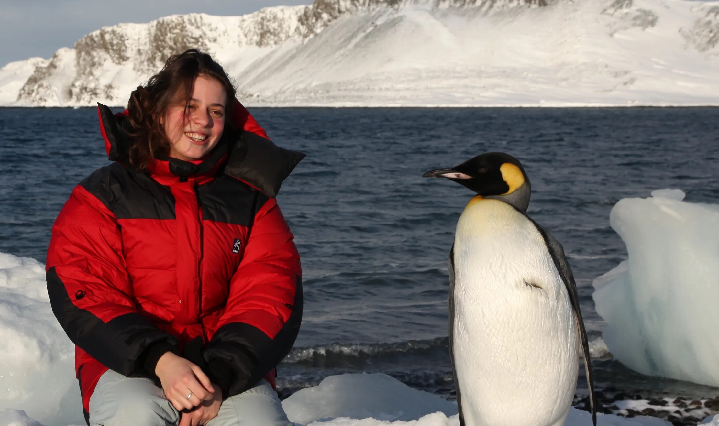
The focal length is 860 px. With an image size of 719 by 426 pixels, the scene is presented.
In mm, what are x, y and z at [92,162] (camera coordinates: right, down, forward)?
(-6867, -1296, 22155)

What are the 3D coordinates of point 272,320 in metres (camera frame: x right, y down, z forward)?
(-0.27, 0.33, 2.63)

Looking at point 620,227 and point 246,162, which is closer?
point 246,162

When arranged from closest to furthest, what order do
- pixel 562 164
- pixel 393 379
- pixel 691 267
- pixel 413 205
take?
pixel 393 379
pixel 691 267
pixel 413 205
pixel 562 164

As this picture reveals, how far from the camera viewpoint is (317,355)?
6216 millimetres

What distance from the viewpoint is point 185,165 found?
2703mm

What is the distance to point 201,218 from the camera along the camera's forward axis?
106 inches

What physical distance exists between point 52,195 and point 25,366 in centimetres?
1137

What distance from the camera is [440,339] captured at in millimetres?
6497

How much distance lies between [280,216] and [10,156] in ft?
76.2

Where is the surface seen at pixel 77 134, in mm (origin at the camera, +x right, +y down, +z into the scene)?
(-13366, -3734, 40832)

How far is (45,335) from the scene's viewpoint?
4.24 m

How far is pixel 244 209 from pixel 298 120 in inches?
2282

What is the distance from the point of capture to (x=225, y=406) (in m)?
2.60

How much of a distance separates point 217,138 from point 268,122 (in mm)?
58325

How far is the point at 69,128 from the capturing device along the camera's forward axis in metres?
48.1

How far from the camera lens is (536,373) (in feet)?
8.66

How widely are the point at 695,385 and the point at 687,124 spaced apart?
147 ft

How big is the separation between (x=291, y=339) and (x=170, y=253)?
1.53 feet

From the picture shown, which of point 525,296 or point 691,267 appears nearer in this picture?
point 525,296

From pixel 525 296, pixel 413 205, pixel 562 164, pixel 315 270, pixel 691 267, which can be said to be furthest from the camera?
pixel 562 164

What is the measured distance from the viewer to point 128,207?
8.68 feet

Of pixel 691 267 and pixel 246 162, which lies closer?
pixel 246 162
